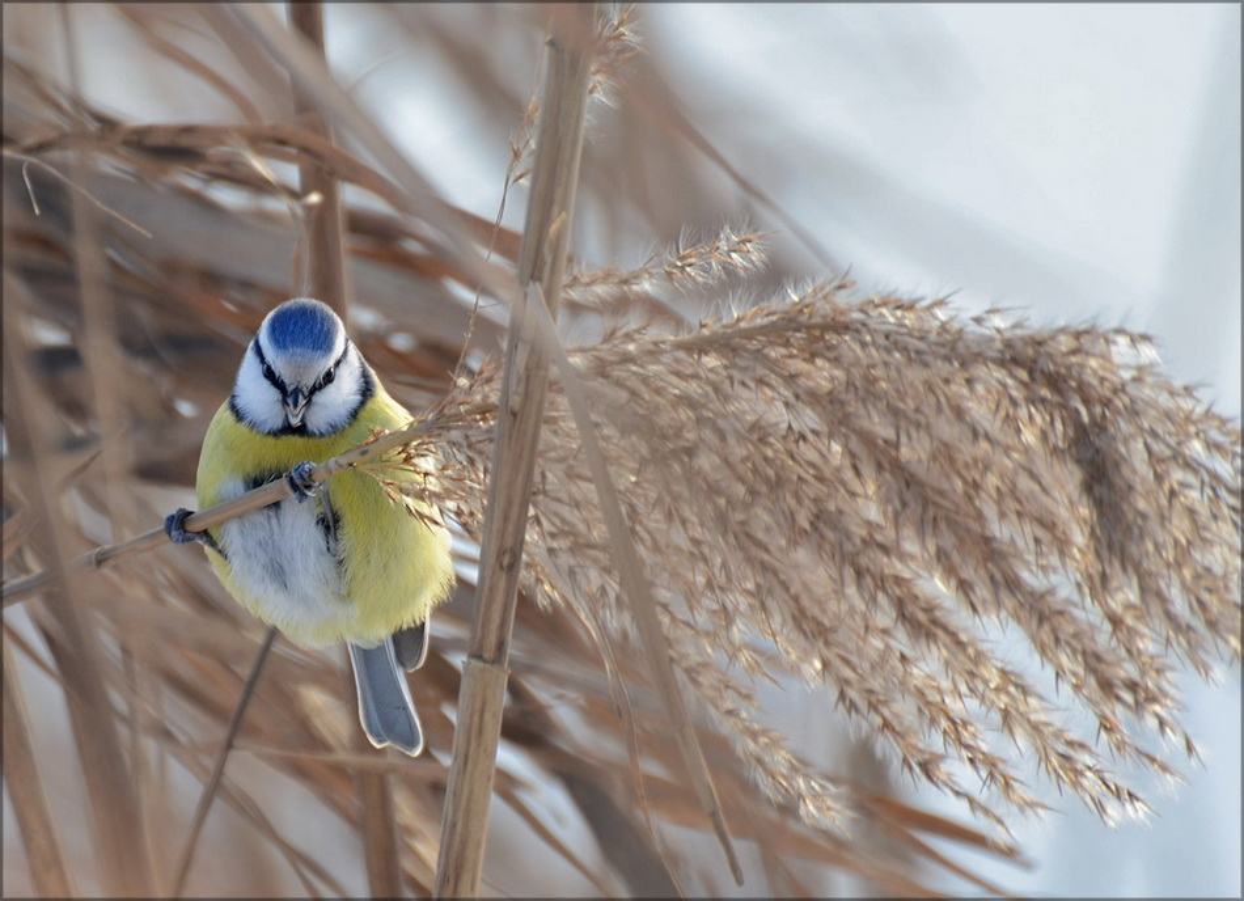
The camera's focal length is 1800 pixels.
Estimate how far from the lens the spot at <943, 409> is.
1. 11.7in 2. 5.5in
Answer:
1
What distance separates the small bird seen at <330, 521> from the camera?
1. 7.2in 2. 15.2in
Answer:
2
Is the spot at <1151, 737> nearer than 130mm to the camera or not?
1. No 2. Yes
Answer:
1
